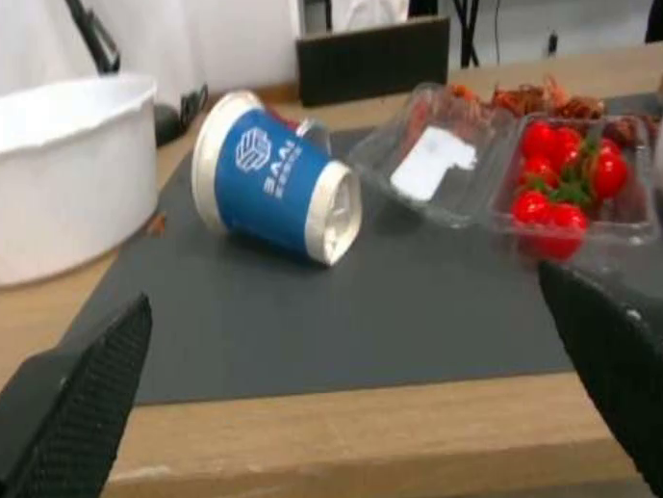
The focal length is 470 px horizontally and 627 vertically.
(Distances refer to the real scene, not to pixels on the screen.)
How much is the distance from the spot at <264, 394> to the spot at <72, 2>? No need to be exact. roughly 61 cm
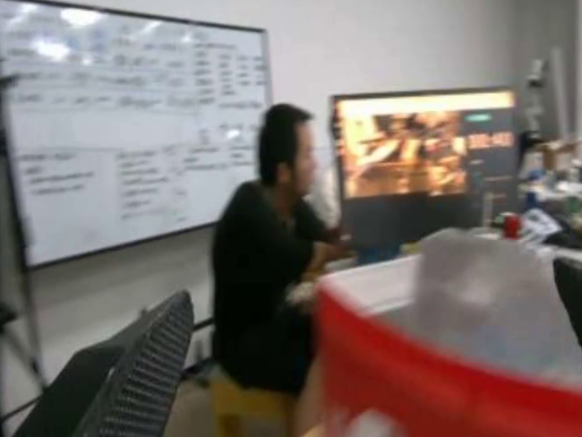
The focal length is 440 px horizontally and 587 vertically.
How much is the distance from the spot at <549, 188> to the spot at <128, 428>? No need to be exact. roughly 272 cm
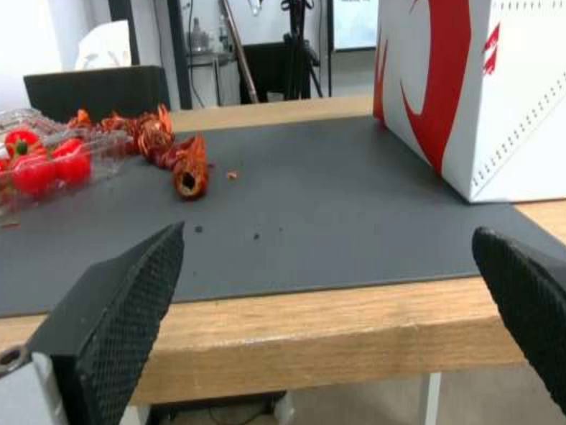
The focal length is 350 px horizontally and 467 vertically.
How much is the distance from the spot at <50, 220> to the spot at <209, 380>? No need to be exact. roughly 22 cm
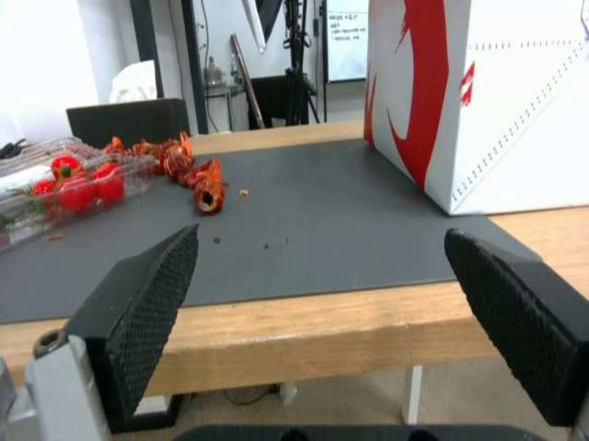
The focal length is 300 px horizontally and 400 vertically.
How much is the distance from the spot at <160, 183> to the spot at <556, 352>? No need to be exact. roughly 41 cm
